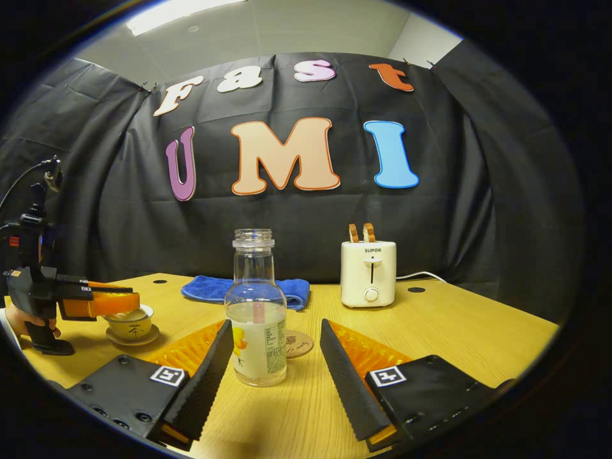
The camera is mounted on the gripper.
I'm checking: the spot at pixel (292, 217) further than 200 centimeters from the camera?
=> no
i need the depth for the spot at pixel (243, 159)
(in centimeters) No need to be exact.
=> approx. 66 centimeters
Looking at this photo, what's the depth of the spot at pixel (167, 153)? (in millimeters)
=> approx. 709 millimeters
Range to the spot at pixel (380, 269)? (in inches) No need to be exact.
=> approx. 15 inches
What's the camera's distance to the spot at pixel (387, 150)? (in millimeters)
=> approx. 592 millimeters
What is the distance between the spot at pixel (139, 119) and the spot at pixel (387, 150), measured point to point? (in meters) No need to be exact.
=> approx. 1.43 meters
